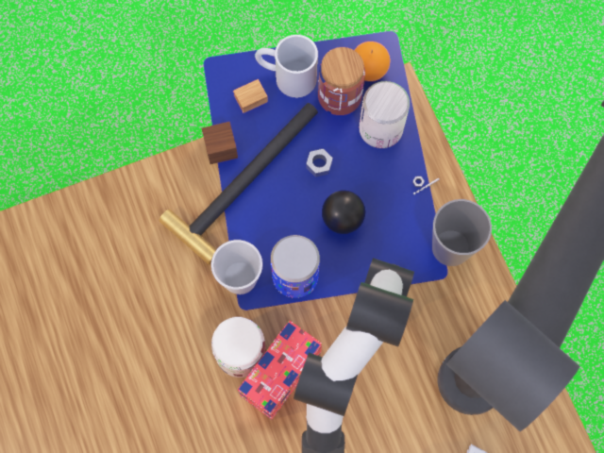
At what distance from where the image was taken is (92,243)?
158.6 centimetres

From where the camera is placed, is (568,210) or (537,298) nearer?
(537,298)

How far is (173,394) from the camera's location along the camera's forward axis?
151.3 cm

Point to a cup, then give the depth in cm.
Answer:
(237, 266), 156.9 cm

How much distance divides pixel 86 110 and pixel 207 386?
1.054m

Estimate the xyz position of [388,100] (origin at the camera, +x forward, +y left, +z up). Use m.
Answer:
(1.541, -0.137, 0.200)

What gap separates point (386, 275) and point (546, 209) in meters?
1.073

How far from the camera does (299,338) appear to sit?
145.7 centimetres

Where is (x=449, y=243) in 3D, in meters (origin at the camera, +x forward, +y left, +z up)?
(1.582, -0.240, -0.027)

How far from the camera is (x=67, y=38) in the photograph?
7.899ft

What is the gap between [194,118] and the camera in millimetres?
2344

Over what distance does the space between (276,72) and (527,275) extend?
0.804 m

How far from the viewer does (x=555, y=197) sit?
2287mm

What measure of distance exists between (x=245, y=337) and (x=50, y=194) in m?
0.432

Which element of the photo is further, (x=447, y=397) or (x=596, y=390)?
(x=596, y=390)

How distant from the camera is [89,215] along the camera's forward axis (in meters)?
1.600

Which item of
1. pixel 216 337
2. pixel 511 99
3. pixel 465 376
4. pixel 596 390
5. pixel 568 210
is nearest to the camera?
pixel 465 376

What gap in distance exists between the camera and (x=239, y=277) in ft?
5.128

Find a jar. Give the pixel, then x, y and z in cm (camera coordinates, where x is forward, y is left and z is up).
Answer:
(341, 81), at (154.4, -6.2, 23.0)
